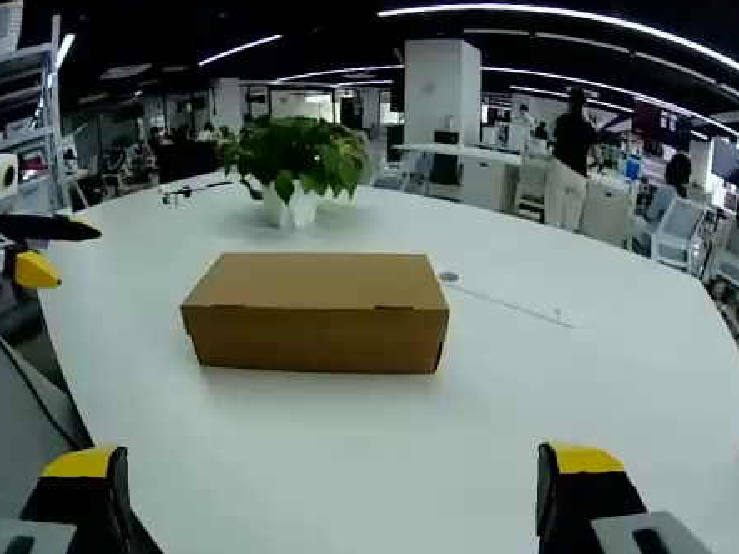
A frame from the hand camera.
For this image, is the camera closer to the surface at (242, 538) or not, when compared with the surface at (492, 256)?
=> yes
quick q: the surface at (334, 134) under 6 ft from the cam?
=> yes
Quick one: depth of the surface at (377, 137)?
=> 19.2 ft
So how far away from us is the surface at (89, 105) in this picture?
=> 13.9 ft
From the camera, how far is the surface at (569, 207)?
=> 7.9 ft
